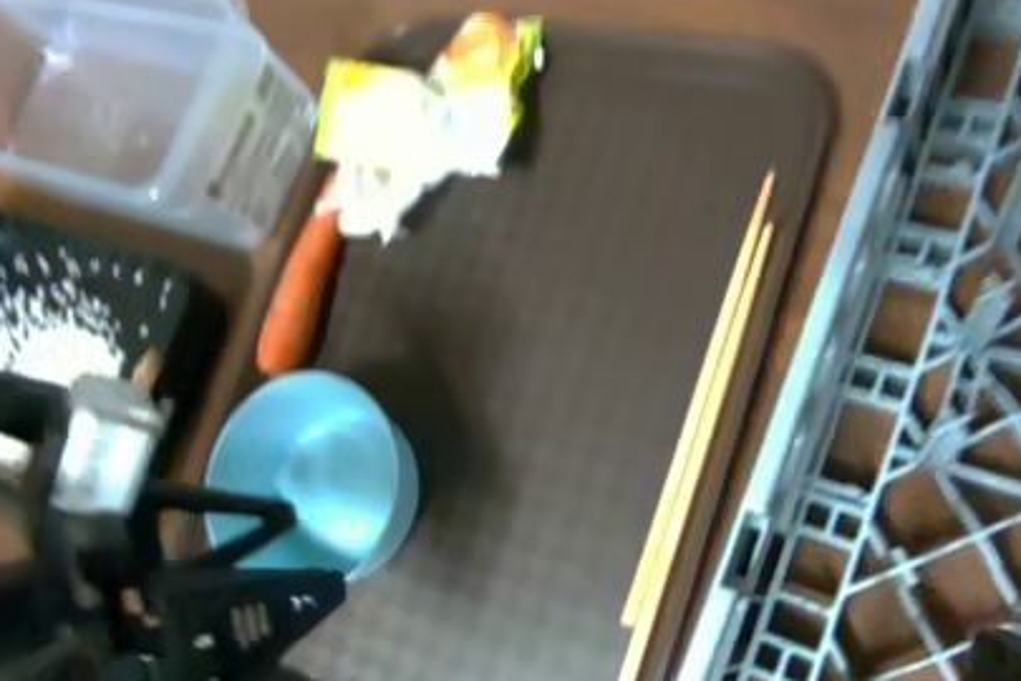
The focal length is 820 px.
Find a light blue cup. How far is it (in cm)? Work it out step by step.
Pixel: (313, 447)
Edges: (211, 460), (416, 485)
Apparent size = sqrt((416 - 211)**2 + (485 - 460)**2) = 207 px
True size ~ 11.2 cm
Depth = focal length * true size / apparent size = 820 * 11.2 / 207 = 44.4 cm
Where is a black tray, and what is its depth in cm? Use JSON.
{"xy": [520, 324], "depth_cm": 45.7}
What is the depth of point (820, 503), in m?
0.372
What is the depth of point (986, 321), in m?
0.317
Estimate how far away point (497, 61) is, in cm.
46.2
